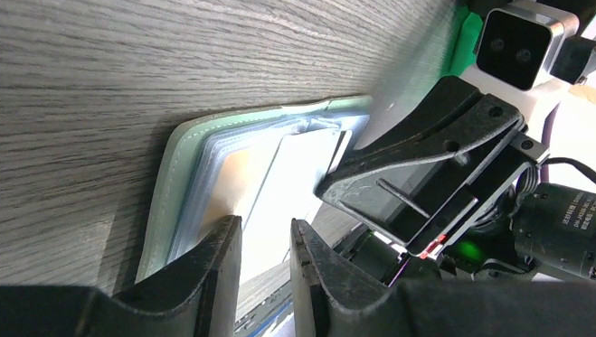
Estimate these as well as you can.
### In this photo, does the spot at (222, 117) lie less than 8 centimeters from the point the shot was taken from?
no

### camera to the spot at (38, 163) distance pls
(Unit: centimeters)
7.6 centimeters

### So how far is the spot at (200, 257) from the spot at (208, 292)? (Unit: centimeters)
1.9 centimeters

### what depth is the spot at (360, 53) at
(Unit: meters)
0.190 meters

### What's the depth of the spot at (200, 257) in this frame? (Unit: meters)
0.097 meters

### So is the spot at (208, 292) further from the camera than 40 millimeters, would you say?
yes

